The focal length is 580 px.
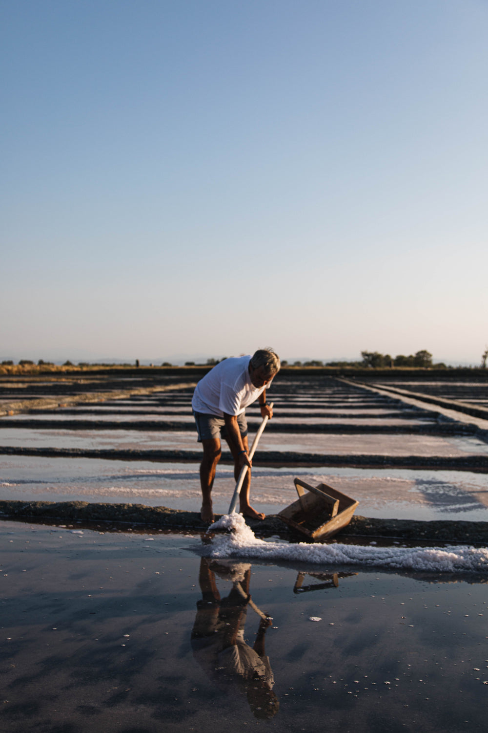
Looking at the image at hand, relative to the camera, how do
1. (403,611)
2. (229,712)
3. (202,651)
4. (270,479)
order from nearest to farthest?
(229,712) → (202,651) → (403,611) → (270,479)

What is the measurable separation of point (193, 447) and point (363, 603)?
488 cm

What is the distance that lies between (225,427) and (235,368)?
0.50m

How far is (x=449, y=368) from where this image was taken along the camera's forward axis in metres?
46.0

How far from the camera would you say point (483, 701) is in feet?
5.86

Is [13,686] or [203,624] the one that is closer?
[13,686]

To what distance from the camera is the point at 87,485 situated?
491cm

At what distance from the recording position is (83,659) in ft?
6.56

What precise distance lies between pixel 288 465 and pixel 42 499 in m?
2.74

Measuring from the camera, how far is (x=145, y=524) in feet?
12.4

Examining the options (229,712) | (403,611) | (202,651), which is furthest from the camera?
(403,611)

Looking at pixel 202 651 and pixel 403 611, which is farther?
pixel 403 611

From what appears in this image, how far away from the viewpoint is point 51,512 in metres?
3.91

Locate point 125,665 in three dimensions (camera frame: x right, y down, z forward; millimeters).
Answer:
(-403, 1012, 1962)

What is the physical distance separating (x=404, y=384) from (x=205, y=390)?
21.7m

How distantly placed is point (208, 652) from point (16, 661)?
0.65 m

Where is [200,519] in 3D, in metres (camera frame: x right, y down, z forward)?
(-0.28, 1.00, 3.78)

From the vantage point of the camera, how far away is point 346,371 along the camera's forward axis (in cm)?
4328

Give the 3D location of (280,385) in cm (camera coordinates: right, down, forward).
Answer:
(163, 83, 2561)

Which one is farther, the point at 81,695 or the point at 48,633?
the point at 48,633

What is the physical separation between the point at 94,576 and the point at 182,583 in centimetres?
44

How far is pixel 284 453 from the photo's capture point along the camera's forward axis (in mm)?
6602

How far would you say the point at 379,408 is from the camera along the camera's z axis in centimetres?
1326
